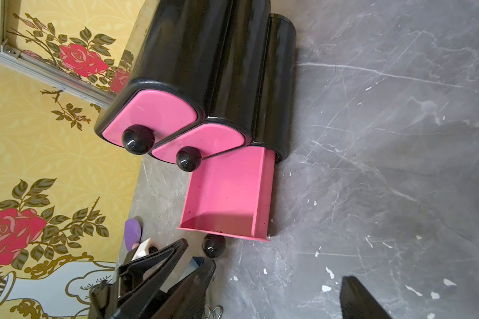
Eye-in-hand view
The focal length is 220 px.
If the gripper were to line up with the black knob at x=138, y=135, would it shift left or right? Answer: Left.
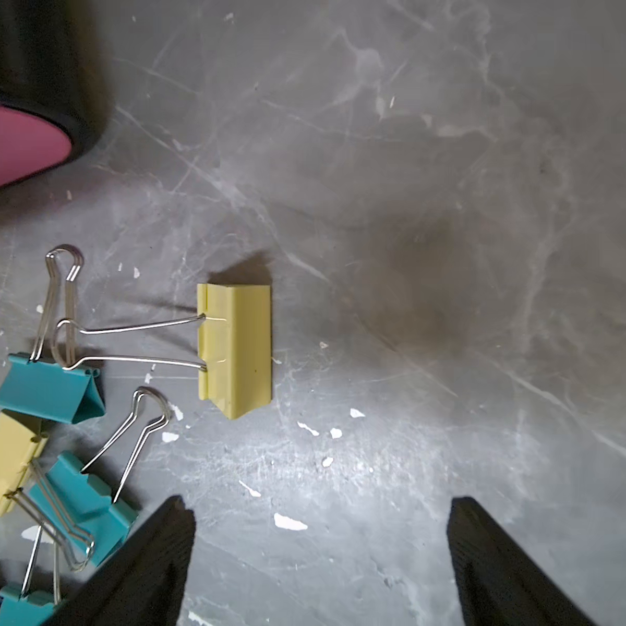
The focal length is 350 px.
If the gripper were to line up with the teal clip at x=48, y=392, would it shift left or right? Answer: Left.
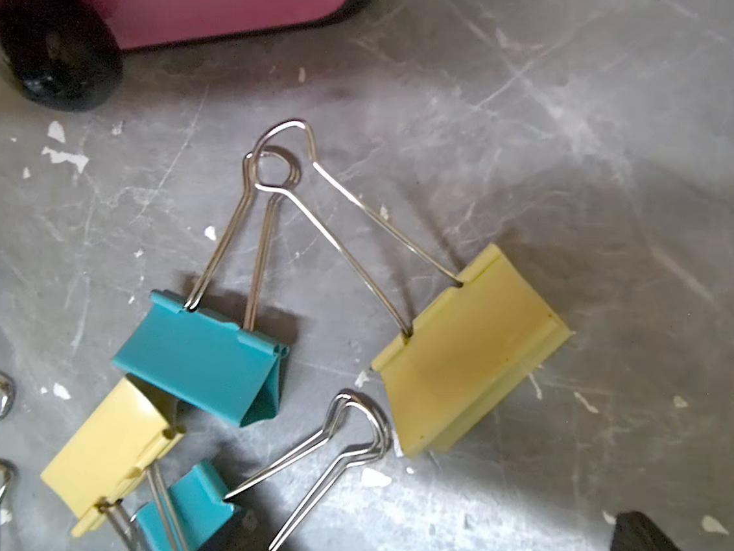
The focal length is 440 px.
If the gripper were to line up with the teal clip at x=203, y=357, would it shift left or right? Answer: Left.
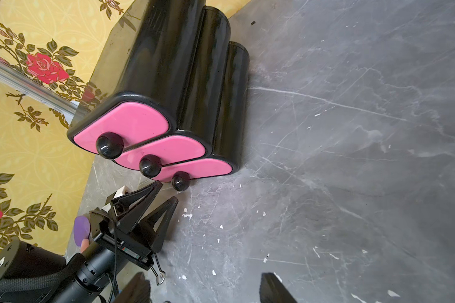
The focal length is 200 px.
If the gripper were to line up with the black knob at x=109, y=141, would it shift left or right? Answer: Left.
